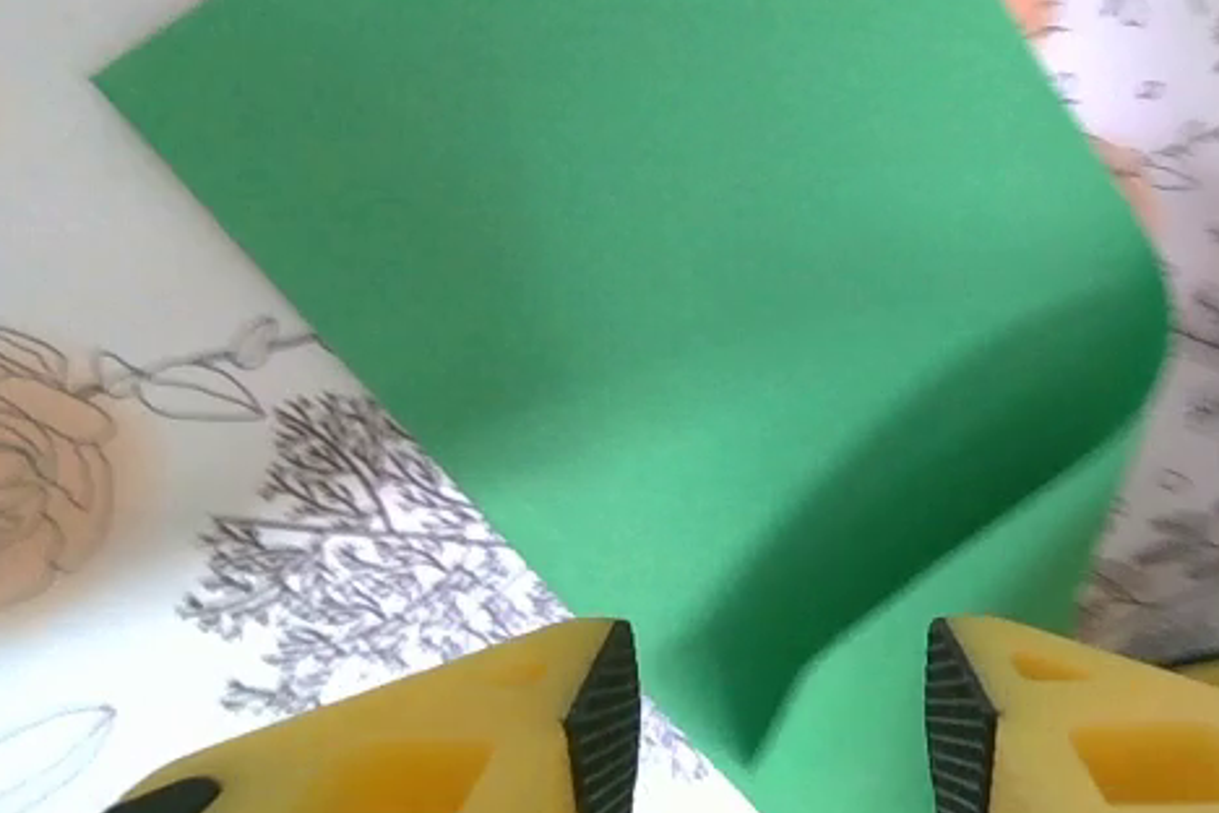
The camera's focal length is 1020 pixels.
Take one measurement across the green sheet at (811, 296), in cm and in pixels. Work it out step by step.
Real size ≈ 10.1 cm
Edges: (489, 511), (1072, 123)
Size in pixels = √((1072 − 489)² + (511 − 123)²) = 700 px
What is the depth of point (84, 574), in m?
0.105
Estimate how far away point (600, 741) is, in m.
0.077
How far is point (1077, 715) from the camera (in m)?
0.070
